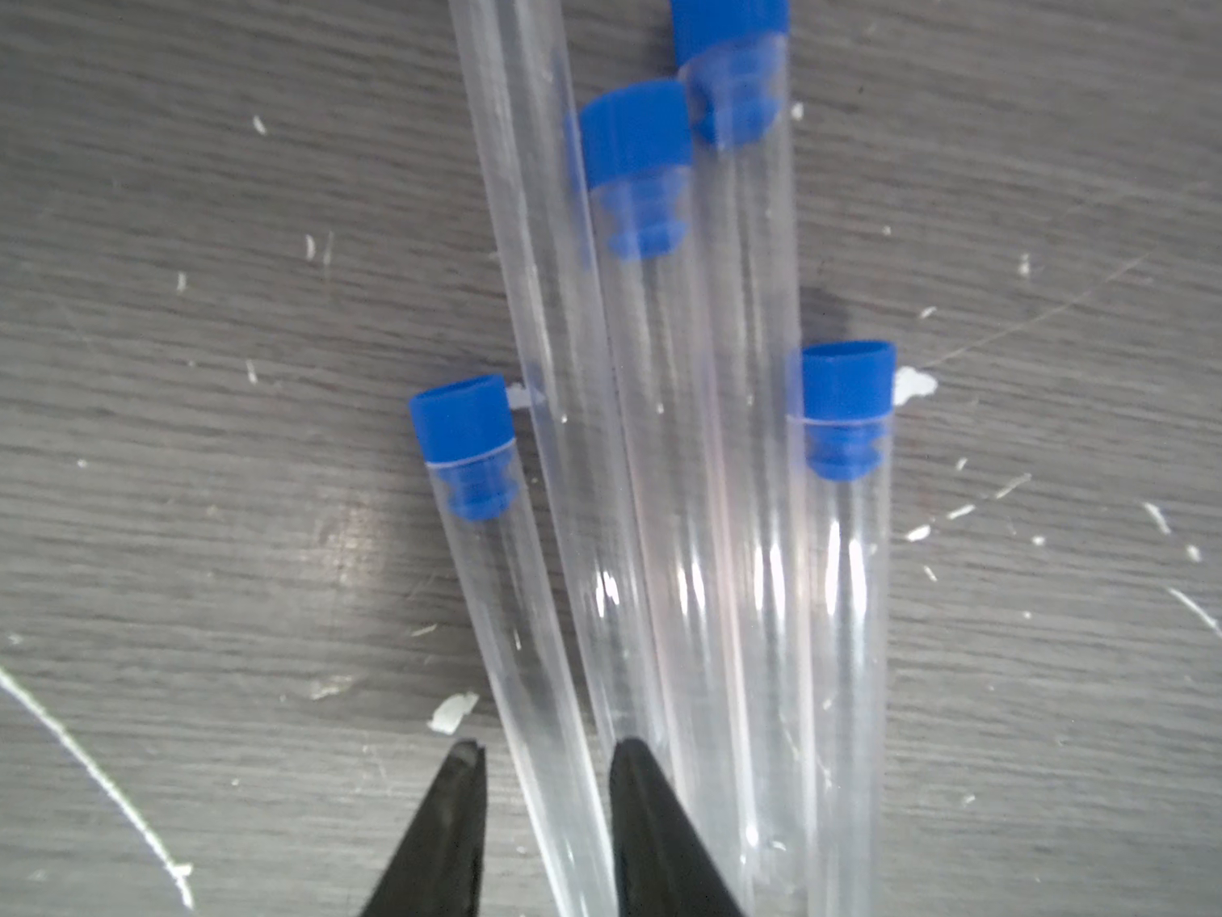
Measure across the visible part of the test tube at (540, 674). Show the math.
Real size ≈ 1.6 cm
Endpoints: (491, 686), (569, 668)
Size in the image = √((569 - 491)² + (686 - 668)²) = 80 px
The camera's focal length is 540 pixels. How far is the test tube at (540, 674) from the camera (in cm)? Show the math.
Depth = focal length · real size / size in the image = 540 · 1.6 / 80 = 10.8 cm
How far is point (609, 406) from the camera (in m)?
0.10
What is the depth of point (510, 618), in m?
0.10
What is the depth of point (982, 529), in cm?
10.9
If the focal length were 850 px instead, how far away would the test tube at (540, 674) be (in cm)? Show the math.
Depth = focal length · real size / size in the image = 850 · 1.6 / 80 = 17.0 cm
